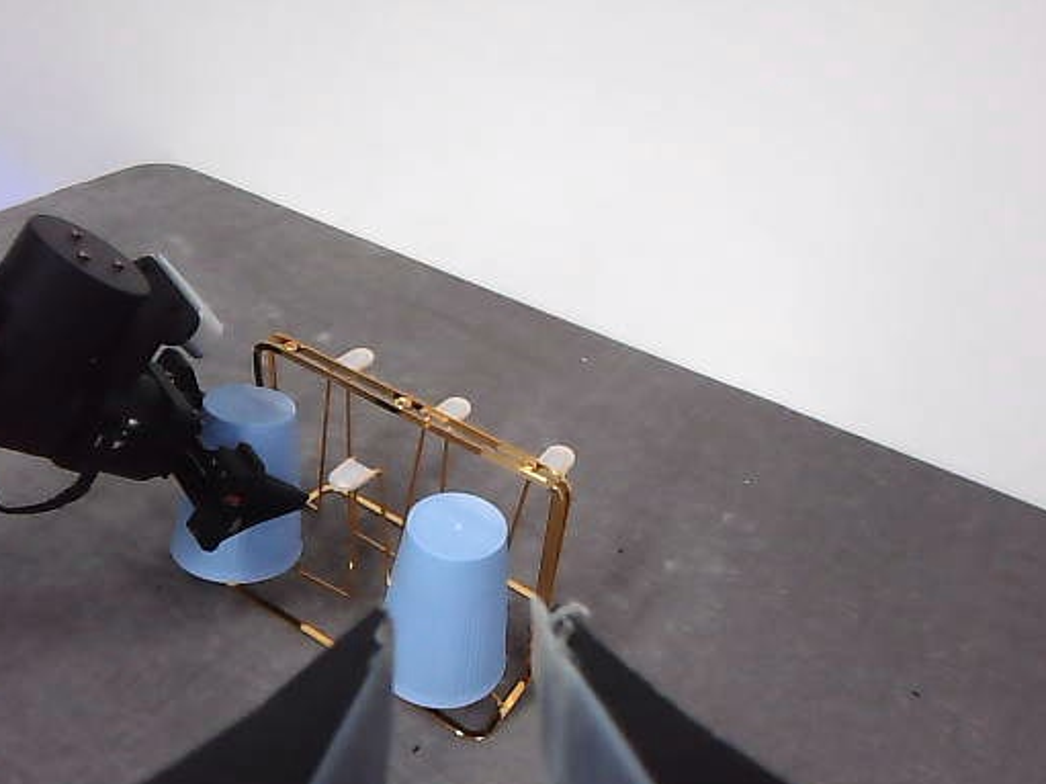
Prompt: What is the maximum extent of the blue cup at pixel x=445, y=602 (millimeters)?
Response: 126

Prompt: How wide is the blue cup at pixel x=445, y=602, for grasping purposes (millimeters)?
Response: 67

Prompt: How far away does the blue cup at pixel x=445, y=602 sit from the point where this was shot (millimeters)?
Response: 495

